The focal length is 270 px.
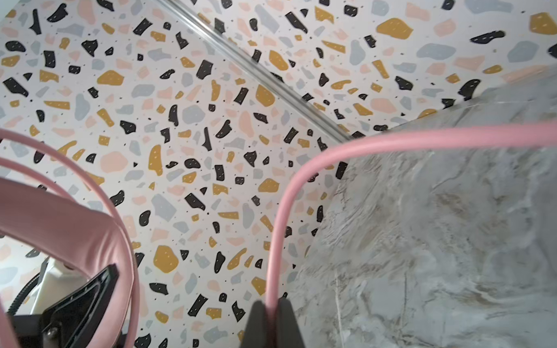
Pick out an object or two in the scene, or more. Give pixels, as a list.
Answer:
- cable (284, 212)

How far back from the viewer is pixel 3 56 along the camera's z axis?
63.5 centimetres

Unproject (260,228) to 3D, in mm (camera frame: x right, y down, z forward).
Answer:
(-52, 142, 774)

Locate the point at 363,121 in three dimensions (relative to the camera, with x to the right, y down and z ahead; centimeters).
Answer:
(23.7, -14.0, 76.5)

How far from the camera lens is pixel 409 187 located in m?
0.52

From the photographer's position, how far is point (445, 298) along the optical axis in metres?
0.35

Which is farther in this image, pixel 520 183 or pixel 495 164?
pixel 495 164

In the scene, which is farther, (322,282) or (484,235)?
(322,282)

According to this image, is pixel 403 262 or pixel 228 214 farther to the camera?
pixel 228 214

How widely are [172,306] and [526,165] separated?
0.74 m

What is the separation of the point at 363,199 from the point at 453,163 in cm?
20.8

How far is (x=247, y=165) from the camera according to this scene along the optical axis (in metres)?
0.78

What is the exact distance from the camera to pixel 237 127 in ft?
2.57

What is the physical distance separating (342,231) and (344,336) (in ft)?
0.71

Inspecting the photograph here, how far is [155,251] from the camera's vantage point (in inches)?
27.20

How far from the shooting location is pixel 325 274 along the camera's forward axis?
0.60 m

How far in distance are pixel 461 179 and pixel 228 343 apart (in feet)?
2.10

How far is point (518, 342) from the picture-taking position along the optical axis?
27.0 cm
